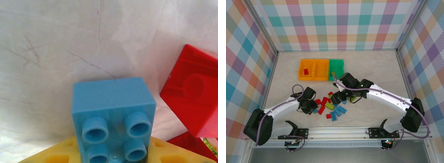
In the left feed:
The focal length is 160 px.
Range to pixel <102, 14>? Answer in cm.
6.5
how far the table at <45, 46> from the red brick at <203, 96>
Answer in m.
0.068
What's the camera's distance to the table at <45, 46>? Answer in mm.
66
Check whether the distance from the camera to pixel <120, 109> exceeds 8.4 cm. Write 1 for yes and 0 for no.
0
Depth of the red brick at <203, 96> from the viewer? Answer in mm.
66
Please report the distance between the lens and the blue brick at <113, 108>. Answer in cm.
6.0
